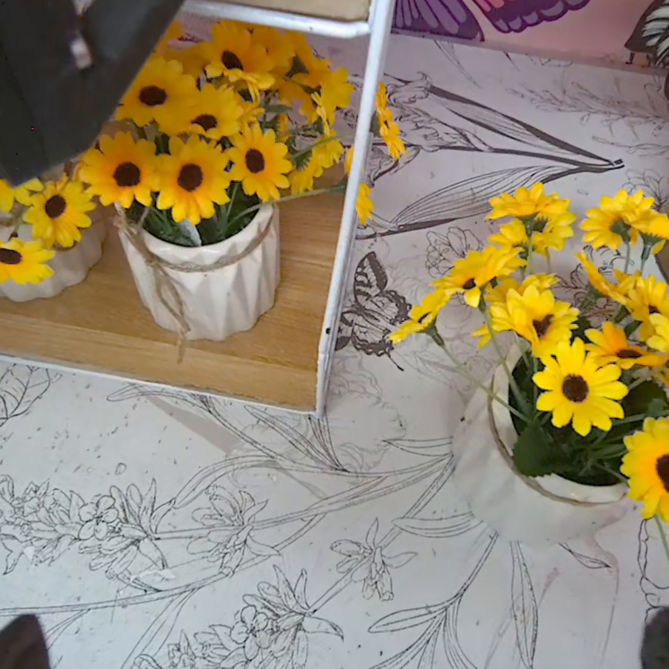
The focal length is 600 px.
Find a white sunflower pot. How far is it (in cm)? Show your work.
Position in the image: (226, 294)
Opposite edges: (138, 291), (279, 265)
Size in pixels = sqrt((279 - 138)^2 + (291 - 265)^2) = 143 px
Actual size ≈ 8.0 cm
Depth = focal length * actual size / size in pixels = 600 * 8.0 / 143 = 33.6 cm
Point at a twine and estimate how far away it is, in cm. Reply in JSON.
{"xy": [130, 230], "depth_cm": 30.6}
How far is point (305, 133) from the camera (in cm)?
30.2
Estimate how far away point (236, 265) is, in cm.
32.2
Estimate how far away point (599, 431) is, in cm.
27.8
